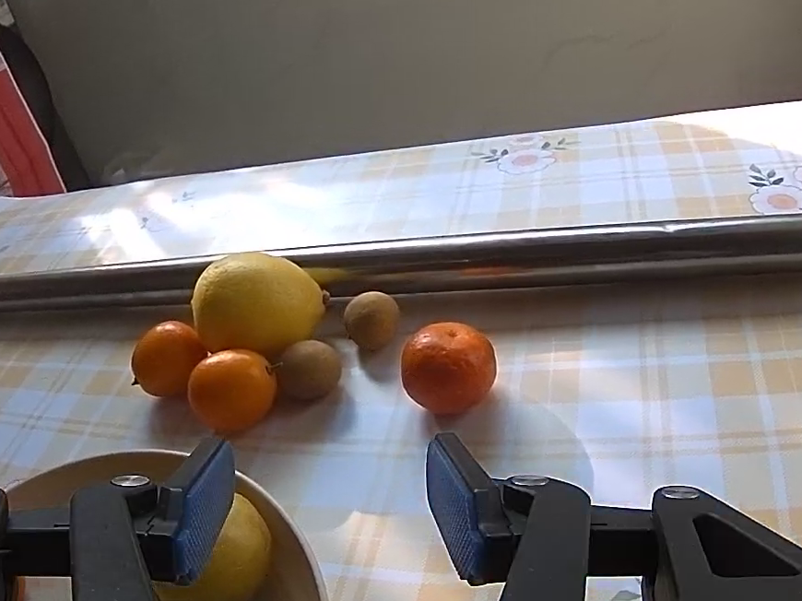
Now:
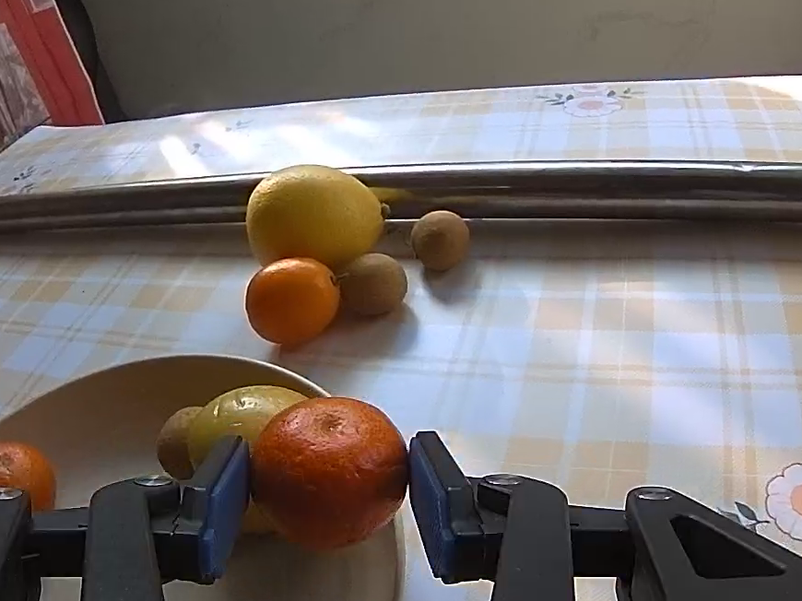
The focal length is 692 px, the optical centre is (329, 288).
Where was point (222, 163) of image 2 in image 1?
[170, 239]
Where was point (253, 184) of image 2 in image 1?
[197, 270]
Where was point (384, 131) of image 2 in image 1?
[325, 198]
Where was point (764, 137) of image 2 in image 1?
[697, 184]
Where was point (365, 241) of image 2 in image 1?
[302, 327]
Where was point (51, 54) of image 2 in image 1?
[5, 117]
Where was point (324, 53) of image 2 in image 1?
[277, 95]
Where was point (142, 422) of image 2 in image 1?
hidden
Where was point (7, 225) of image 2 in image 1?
out of view
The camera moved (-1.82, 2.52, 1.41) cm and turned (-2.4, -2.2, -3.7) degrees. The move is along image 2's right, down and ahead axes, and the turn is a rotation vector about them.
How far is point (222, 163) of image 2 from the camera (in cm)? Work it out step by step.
In image 1: (170, 239)
Lens distortion: small
Corrected for the turn = (170, 239) rotated by (2.4, 2.2, 3.7) degrees = (202, 201)
Parallax in y = 201 - 163 = 38 px
Pixels from centre = 201 - 288 = -87 px
Depth = (focal length * move down - pixels from centre * move ahead) / parallax = (692 * 2.52 - (-87) * 1.41) / 38 = (1743.84 - (-122.67)) / 38 = 1866.51 / 38 = 49.1 cm
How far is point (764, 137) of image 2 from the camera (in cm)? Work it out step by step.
In image 1: (697, 184)
Lens distortion: too large to triangulate
Depth ≈ 33.6 cm
